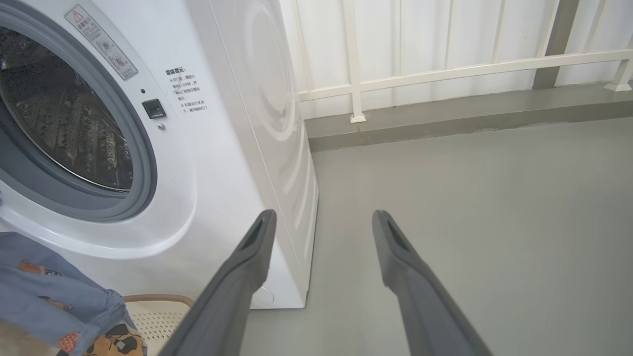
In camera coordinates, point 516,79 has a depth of 100.9 centimeters.
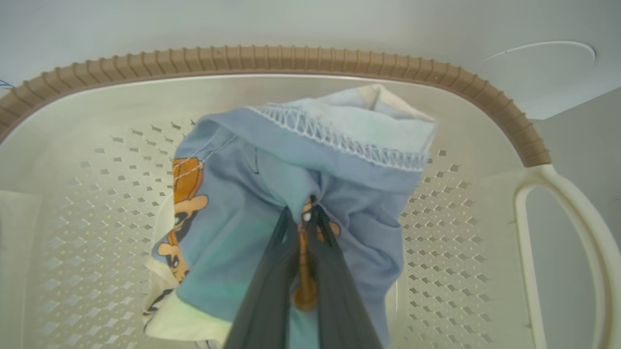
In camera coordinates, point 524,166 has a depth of 11.8 centimeters.
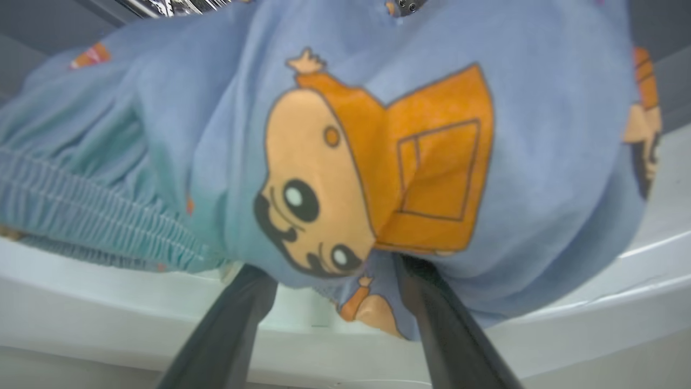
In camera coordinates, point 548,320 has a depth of 12.2 centimeters.
